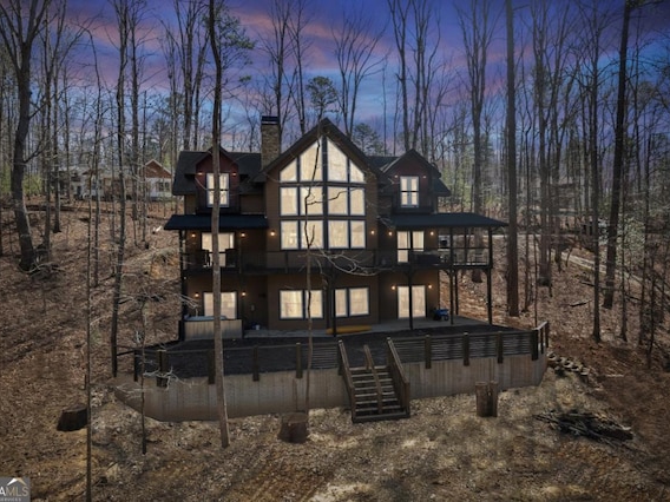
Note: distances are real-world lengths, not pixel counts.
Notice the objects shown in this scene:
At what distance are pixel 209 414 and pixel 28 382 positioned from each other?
6.28 m

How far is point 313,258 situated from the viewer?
19.2 m

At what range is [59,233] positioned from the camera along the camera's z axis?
2582cm

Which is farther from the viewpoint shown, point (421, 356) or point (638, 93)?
point (638, 93)

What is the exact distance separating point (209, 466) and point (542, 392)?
11.4 m

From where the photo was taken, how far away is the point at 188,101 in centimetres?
2923

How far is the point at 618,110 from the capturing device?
66.0 ft

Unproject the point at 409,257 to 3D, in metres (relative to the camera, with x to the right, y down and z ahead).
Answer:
(3.62, 0.31, 19.56)

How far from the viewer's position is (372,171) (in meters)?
20.1

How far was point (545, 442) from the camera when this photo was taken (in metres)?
11.6

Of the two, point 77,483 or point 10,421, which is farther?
point 10,421

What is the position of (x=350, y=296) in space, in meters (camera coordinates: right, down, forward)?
(0.79, 2.26, 20.14)

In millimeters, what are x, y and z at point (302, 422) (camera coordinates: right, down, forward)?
(-929, 4913, 11568)

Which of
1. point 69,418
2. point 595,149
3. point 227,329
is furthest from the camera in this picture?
point 595,149

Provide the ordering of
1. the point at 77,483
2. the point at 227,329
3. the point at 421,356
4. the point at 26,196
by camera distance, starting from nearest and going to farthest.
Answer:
the point at 77,483 < the point at 421,356 < the point at 227,329 < the point at 26,196

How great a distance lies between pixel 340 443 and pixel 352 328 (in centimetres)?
785

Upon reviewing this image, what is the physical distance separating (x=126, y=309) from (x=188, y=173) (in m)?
7.33

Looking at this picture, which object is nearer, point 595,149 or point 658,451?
point 658,451

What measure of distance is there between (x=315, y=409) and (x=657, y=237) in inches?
650

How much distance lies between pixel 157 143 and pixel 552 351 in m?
45.0

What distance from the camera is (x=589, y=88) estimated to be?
2311cm

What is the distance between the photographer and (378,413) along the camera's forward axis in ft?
41.8

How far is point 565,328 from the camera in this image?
20.7m
